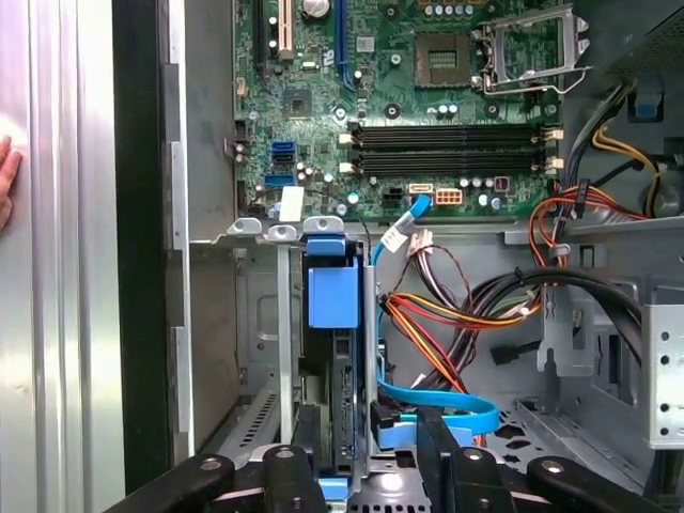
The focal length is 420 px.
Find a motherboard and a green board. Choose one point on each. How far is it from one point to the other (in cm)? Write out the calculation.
Motherboard: at (364, 109), depth ~ 31.8 cm
Green board: at (291, 102), depth ~ 31.8 cm
Gap across the image ~ 5.6 cm
Depth gap = 31.8 - 31.8 = 0.0 cm
Distance = sqrt(gap across the image**2 + depth gap**2) = sqrt(5.6**2 + 0.0**2) = 5.6 cm
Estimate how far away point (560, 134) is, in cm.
29.6
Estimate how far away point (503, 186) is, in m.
0.311
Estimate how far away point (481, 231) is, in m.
0.325
